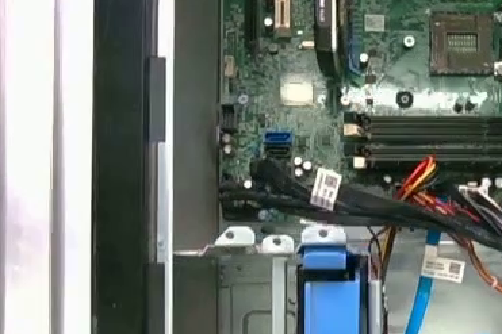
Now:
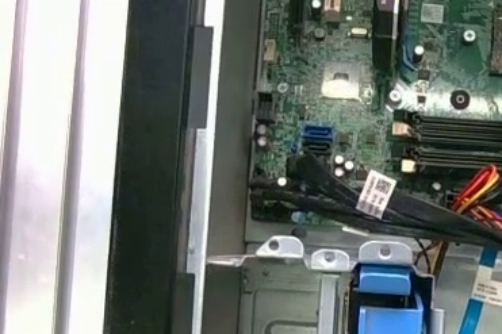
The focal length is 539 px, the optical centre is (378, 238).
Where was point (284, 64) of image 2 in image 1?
[243, 77]
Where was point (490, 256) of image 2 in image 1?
[434, 236]
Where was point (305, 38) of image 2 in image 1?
[260, 53]
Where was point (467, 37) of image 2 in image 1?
[407, 42]
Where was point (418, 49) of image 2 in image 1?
[363, 56]
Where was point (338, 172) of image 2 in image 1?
[298, 172]
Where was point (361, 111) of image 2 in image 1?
[316, 116]
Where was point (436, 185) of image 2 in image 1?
[387, 178]
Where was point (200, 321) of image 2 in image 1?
[172, 302]
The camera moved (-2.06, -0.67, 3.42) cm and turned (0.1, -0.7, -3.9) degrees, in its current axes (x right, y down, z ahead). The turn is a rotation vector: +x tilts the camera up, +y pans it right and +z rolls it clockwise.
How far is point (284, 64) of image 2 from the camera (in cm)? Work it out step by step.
In image 1: (243, 77)
Lens distortion: small
Corrected for the turn = (243, 77) rotated by (-0.1, 0.7, 3.9) degrees = (261, 70)
Parallax in x = 261 - 284 = -23 px
Pixels from centre = 261 - 378 = -117 px
Depth = (focal length × move right - pixels from centre × move ahead) / parallax = (539 × (-2.06) - (-117) × 3.42) / (-23) = (-1110.34 - (-400.14)) / (-23) = -710.2 / (-23) = 30.9 cm
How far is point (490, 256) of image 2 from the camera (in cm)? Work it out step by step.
In image 1: (434, 236)
Lens distortion: small
Corrected for the turn = (434, 236) rotated by (-0.1, 0.7, 3.9) degrees = (441, 241)
Parallax in x = 441 - 490 = -49 px
Pixels from centre = 441 - 378 = 63 px
Depth = (focal length × move right - pixels from centre × move ahead) / parallax = (539 × (-2.06) - 63 × 3.42) / (-49) = (-1110.34 - 215.46) / (-49) = -1325.8 / (-49) = 27.1 cm
